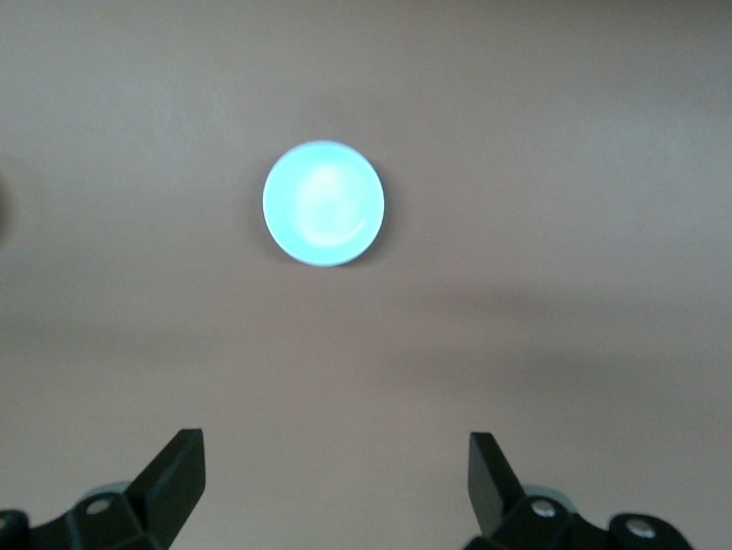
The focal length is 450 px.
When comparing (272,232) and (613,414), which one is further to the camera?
(613,414)

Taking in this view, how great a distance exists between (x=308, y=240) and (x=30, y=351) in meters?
0.352

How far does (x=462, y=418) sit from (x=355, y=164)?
31.4 cm

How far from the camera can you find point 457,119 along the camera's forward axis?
0.472m

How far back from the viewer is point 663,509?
54.0 cm

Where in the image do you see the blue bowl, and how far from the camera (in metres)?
(324,203), 0.478 metres

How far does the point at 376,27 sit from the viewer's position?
458 mm

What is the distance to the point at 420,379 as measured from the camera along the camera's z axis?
0.518 meters

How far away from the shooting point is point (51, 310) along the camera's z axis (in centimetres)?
51.2

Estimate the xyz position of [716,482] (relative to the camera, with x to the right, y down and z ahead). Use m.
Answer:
(0.423, 0.251, 0.534)

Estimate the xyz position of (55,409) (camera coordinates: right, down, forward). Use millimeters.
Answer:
(-368, 159, 531)

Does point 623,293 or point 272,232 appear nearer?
point 272,232

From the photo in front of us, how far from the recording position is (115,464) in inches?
21.34

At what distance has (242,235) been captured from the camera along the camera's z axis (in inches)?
19.50

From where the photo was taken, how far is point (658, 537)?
91mm

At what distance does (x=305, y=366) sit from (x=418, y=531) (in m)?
0.254

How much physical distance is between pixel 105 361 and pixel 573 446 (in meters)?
0.559
